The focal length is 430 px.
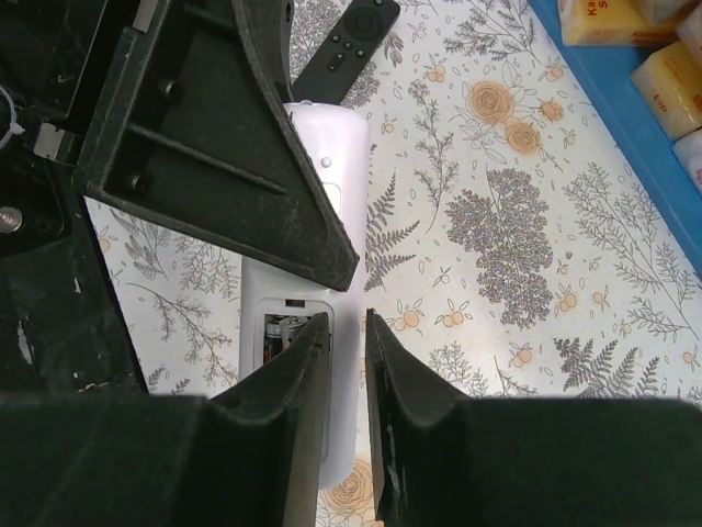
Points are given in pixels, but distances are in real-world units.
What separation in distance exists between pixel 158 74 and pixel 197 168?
1.12 inches

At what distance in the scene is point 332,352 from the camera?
0.494 feet

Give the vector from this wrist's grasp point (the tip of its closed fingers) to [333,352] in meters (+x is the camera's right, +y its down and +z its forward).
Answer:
(-0.005, 0.010, 0.002)

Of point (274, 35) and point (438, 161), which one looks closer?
point (274, 35)

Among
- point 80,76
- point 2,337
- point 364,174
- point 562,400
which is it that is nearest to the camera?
point 562,400

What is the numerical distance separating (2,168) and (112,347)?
153mm

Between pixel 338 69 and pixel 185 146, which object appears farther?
pixel 338 69

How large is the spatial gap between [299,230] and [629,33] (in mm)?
377

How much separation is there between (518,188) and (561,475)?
0.357 m

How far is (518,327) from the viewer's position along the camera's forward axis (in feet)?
1.106

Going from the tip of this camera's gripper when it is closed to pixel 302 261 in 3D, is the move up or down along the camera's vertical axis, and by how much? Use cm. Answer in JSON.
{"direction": "up", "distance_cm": 2.1}

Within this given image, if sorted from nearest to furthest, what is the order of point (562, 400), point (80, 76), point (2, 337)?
point (562, 400) < point (80, 76) < point (2, 337)

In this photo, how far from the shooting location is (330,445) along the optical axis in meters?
0.153

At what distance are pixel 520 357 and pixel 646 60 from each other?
0.267 m

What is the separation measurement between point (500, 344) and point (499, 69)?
0.235 meters

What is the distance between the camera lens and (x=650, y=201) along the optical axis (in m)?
0.366

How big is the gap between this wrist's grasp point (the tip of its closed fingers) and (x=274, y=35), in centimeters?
11.3

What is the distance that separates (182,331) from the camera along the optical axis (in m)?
0.312

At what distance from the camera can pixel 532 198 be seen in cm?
35.6

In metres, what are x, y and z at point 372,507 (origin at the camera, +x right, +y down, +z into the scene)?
(0.015, 0.171, 0.305)

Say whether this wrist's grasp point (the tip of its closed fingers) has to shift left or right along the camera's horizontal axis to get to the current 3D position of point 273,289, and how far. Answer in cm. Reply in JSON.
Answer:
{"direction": "left", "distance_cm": 2.5}

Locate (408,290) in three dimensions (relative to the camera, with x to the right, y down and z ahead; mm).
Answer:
(44, 17, 333)

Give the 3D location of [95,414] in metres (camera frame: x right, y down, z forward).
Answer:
(-0.020, 0.012, 0.034)

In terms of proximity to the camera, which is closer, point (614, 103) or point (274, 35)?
point (274, 35)

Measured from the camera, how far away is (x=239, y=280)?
1.057 feet

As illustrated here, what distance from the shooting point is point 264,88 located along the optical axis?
0.417ft

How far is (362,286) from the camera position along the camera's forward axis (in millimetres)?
158
